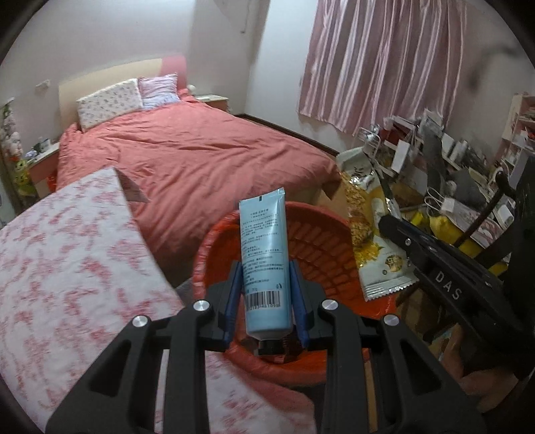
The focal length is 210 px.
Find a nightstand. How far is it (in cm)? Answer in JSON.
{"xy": [216, 101], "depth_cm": 211.4}
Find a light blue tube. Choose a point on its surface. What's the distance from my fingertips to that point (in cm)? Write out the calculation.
Where the fingertips would meet: at (266, 271), depth: about 13.1 cm
Light blue tube: at (262, 214), depth: about 13.0 cm
Ahead = object depth - fingertip depth = 13.0 - 13.1 = -0.1 cm
Right of the fingertips: about -0.2 cm
Down from the fingertips: about -3.7 cm
Straight-line distance = sqrt(ahead^2 + right^2 + down^2) = sqrt((-0.1)^2 + (-0.2)^2 + (-3.7)^2) = 3.7 cm
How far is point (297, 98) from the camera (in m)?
2.351
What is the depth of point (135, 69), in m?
1.354
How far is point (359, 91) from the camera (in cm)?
172.4
